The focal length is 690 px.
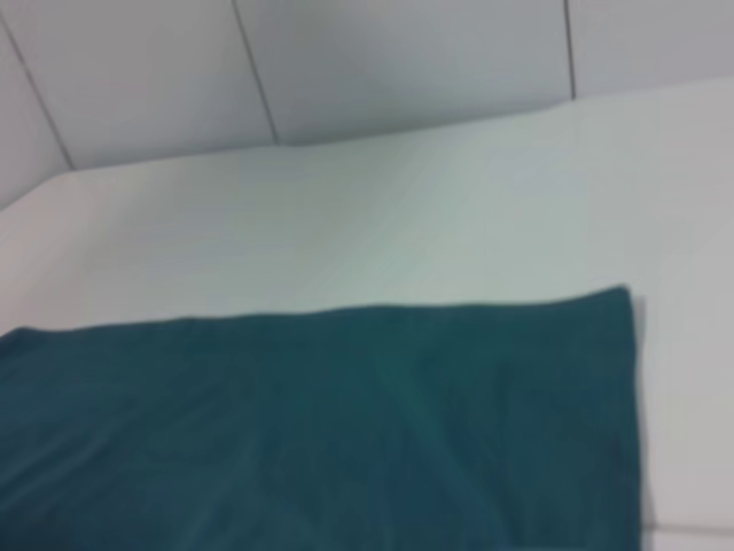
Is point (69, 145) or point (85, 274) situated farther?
point (69, 145)

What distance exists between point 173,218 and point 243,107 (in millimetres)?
214

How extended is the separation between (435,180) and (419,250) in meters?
0.15

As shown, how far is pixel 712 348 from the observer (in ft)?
1.34

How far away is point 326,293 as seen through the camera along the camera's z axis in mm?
575

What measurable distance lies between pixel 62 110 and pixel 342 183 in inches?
20.69

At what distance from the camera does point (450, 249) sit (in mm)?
588

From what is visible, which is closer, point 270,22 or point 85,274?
point 85,274

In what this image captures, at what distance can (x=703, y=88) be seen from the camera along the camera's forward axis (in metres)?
0.74

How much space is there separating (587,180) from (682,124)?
5.35 inches

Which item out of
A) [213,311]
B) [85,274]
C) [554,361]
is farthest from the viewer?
[85,274]

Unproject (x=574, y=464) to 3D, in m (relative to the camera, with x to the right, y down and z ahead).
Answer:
(0.102, 0.095, 0.357)

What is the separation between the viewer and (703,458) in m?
0.34

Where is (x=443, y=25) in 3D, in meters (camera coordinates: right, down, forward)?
(0.080, -0.290, 0.802)

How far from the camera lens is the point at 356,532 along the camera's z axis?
13.94 inches

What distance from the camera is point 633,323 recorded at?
44.1 centimetres

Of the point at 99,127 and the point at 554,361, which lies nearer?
the point at 554,361

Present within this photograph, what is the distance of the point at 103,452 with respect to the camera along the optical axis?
461 millimetres

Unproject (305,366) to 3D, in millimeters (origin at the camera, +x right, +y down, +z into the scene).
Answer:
(-48, 62, 489)

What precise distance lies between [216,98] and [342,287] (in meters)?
0.48

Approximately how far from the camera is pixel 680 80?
0.77 meters

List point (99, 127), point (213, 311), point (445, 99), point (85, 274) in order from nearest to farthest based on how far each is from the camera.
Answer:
point (213, 311), point (85, 274), point (445, 99), point (99, 127)

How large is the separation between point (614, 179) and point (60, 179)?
83.0cm
